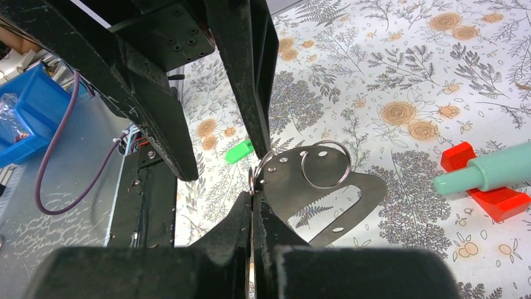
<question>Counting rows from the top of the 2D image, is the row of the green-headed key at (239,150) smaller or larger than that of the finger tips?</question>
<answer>smaller</answer>
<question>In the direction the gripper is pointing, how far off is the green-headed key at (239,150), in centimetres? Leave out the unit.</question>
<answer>20.8</answer>
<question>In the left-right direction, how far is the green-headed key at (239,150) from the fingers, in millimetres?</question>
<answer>left by 22</answer>
